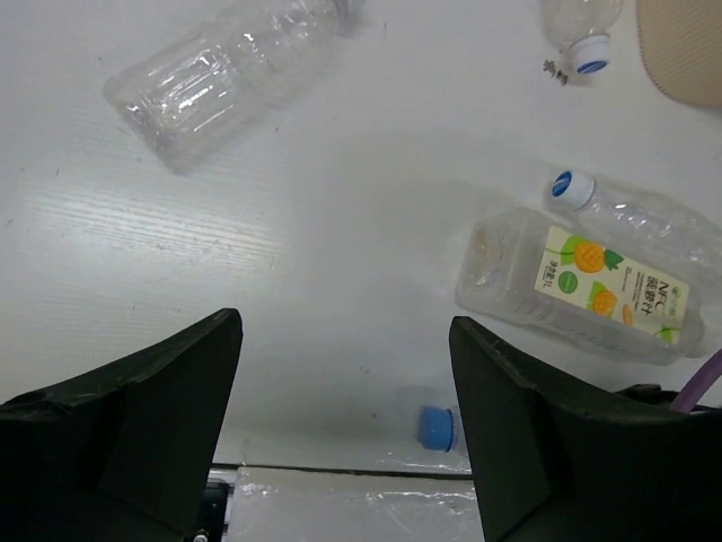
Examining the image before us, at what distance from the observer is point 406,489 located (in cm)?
37.5

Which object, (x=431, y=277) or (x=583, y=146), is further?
(x=583, y=146)

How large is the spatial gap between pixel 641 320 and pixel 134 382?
0.365m

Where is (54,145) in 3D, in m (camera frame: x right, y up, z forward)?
(-0.227, 0.097, 0.326)

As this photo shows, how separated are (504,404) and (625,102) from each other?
46.6 cm

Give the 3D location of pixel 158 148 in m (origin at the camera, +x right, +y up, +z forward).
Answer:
(-0.157, 0.098, 0.341)

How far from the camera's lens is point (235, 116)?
1.166 ft

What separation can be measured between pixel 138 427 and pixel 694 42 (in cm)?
51.2

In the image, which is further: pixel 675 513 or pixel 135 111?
pixel 135 111

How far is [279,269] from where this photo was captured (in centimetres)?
35.9

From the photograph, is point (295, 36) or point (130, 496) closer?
point (130, 496)

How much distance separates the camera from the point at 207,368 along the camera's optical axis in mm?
121

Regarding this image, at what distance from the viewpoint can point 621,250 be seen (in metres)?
0.431

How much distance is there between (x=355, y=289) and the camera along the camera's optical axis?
1.224ft

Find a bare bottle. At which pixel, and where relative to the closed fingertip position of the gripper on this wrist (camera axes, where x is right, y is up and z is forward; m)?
(649,220), offset (0.293, 0.071, 0.287)

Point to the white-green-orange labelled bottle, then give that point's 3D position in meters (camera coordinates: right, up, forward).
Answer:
(587,288), at (0.170, -0.010, 0.331)

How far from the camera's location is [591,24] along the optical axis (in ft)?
1.272

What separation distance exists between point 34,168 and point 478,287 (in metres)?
0.354

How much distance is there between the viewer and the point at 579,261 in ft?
1.087
